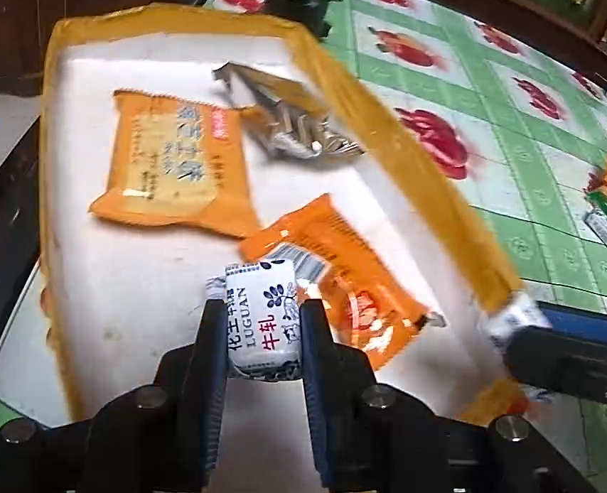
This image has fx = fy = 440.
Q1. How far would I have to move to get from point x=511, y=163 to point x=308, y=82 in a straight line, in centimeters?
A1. 19.7 cm

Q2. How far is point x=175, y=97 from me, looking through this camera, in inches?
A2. 9.2 in

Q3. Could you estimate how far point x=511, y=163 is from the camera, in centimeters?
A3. 35.6 cm

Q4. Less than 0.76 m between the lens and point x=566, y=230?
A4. yep

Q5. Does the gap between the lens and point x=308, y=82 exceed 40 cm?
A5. nope

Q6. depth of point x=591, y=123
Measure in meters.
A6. 0.513 m

